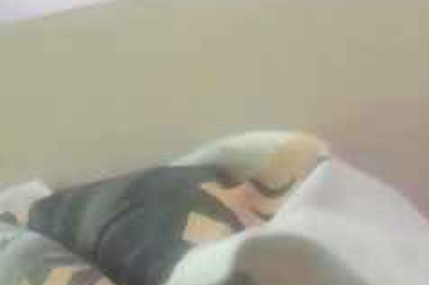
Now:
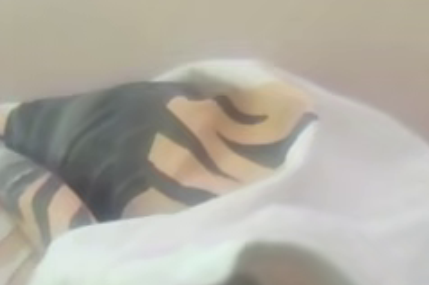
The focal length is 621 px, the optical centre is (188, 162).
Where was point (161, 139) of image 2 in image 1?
[195, 217]
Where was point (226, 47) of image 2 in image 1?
[249, 118]
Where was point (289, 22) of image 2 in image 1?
[311, 95]
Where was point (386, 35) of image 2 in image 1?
[404, 112]
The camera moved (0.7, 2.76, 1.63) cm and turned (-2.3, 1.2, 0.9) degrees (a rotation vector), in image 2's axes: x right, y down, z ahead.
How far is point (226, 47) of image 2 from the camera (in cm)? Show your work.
Match in image 1: (249, 118)
Lens distortion: small
Corrected for the turn = (249, 118) rotated by (2.3, -1.2, -0.9) degrees = (235, 92)
Shift in y = 92 - 47 = 45 px
Pixels from centre = 92 - 162 = -70 px
Depth = (focal length * move down - pixels from centre * move ahead) / shift = (621 * 2.76 - (-70) * 1.63) / 45 = (1713.96 - (-114.1)) / 45 = 1828.06 / 45 = 40.6 cm
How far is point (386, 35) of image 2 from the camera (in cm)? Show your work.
Match in image 1: (404, 112)
Lens distortion: too large to triangulate
Estimated depth: about 34.4 cm
